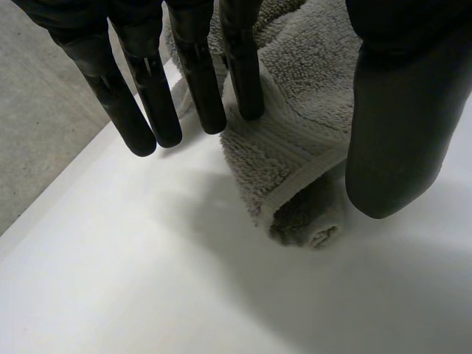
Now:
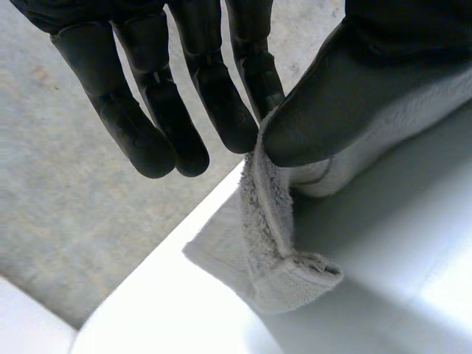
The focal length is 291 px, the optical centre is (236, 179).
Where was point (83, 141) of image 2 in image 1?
out of view
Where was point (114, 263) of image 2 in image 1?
out of view
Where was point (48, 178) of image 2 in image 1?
out of view
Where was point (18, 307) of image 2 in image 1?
out of view
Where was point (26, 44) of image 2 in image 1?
out of view
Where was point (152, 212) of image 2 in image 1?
out of view
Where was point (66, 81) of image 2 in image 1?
out of view
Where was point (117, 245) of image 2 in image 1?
out of view
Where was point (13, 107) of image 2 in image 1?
out of view
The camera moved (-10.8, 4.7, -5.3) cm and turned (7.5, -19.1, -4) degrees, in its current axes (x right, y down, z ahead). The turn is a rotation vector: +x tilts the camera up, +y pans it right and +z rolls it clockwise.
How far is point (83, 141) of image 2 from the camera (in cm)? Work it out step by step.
In image 1: out of view, so can't triangulate
Estimated depth: about 58.8 cm
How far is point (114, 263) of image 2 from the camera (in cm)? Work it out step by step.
In image 1: out of view, so can't triangulate
Estimated depth: about 62.1 cm
